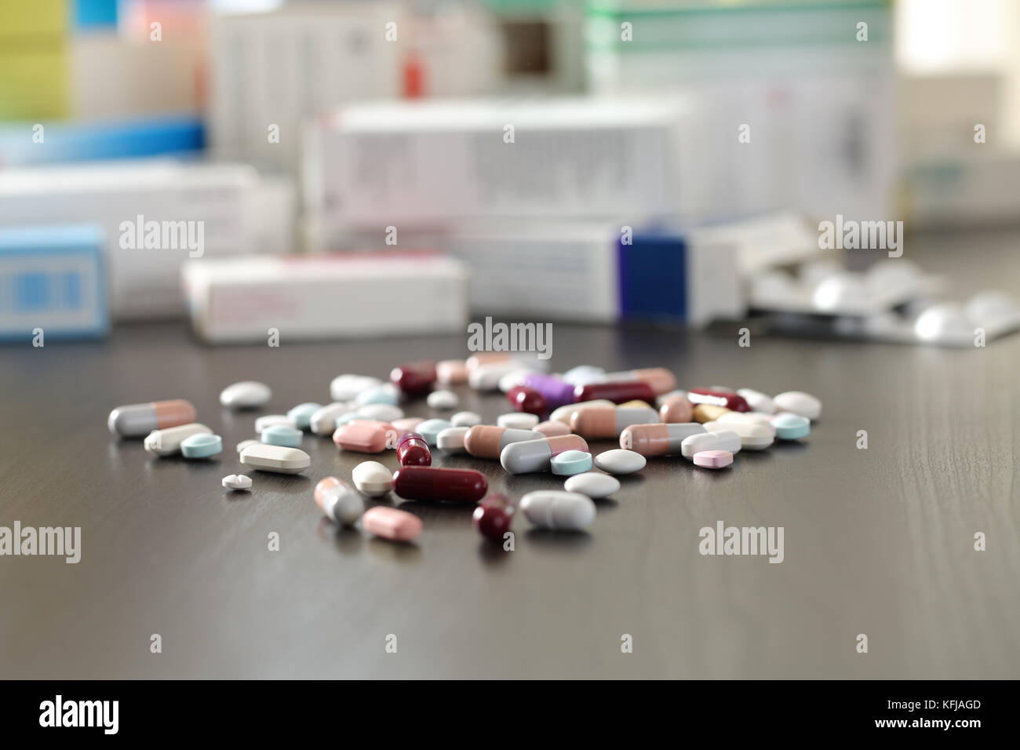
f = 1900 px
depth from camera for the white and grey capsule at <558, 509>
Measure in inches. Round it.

14

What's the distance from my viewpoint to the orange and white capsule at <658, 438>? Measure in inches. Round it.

16

